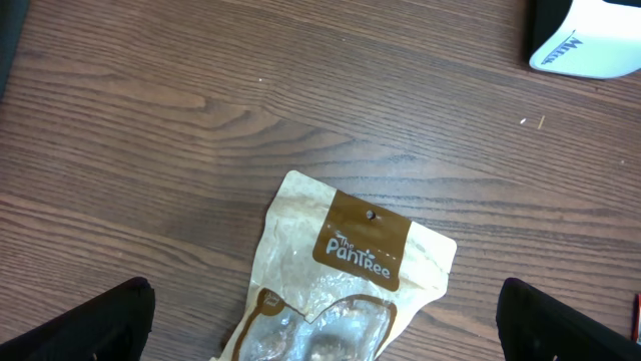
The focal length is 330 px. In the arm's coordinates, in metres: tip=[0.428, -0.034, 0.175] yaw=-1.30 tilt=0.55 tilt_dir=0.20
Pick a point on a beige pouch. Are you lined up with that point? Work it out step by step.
Beige pouch: at (353, 265)
Where the gripper would land: (311, 243)
Gap right in the picture ≈ 0.032 m
Gap up in the picture ≈ -0.015 m
Picture right, in the arm's axes = (cos(yaw), sin(yaw)) = (cos(-1.30), sin(-1.30)) = (0.267, -0.964)
Picture up, in the arm's axes = (-sin(yaw), cos(yaw)) = (0.964, 0.267)
Move = gap right × picture right + gap up × picture up = 0.032 × (0.267, -0.964) + (-0.015) × (0.964, 0.267) = (-0.006, -0.035) m
Target = tip + move = (0.428, -0.034) + (-0.006, -0.035) = (0.422, -0.069) m
Length of the move = √((-0.006)² + (-0.035)²) = 0.036 m
Lined up (within 0.02 m)? 0.036 ≥ 0.02, so no
